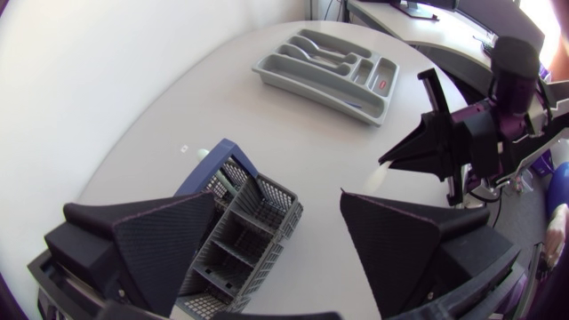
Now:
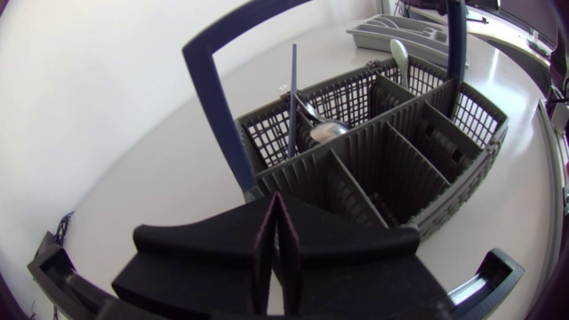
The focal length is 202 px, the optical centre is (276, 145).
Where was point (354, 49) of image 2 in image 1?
[259, 90]
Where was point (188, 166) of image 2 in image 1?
hidden
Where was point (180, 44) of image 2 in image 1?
[93, 100]
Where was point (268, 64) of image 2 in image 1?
[176, 105]
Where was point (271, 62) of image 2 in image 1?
[178, 103]
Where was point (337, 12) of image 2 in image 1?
[260, 13]
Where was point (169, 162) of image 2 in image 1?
hidden
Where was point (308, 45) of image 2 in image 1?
[216, 75]
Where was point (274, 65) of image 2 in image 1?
[180, 108]
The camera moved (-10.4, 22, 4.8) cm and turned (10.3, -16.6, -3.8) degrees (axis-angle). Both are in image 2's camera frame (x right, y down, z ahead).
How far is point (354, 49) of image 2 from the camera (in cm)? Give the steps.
Match in image 1: (259, 90)
Lens distortion: too large to triangulate
Depth by eye ≈ 51.0 cm
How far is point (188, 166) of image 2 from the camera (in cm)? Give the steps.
Match in image 1: hidden, so can't triangulate
Depth by eye ≈ 34.9 cm
